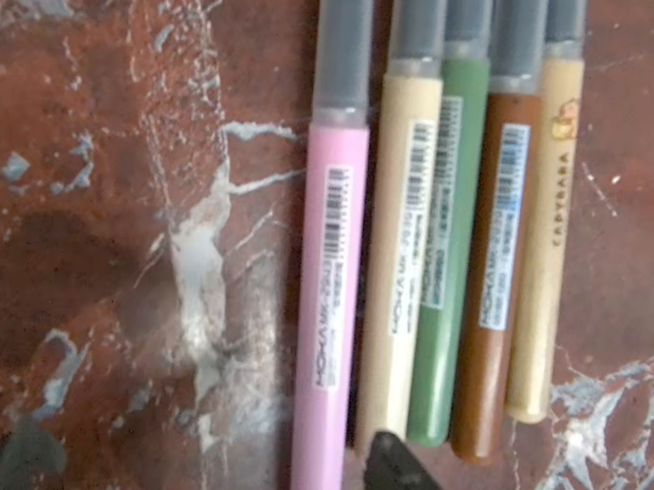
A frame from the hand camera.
(1) How far back from the lens is the spot at pixel x=53, y=187, in m?
Solution: 0.098 meters
(2) Please tell me the depth of the spot at pixel x=60, y=412 as seen from the camera. Give it in m.
Solution: 0.107 meters
(3) Given the spot at pixel x=273, y=356 and the spot at pixel x=560, y=255, return the one closer to the camera.
Solution: The spot at pixel x=273, y=356
(4) How distant is the spot at pixel x=263, y=478 from the spot at pixel x=560, y=255, in m?
Solution: 0.083 meters
(5) So how far away from us is the spot at pixel x=76, y=320 in this picture, in m?
Solution: 0.105 meters
(6) I'd like the distance from the camera to the spot at pixel x=294, y=221. Give it in m.
Solution: 0.125 meters
(7) Where along the depth axis is the spot at pixel x=263, y=478, counting from the camera, in m?
Solution: 0.133 meters
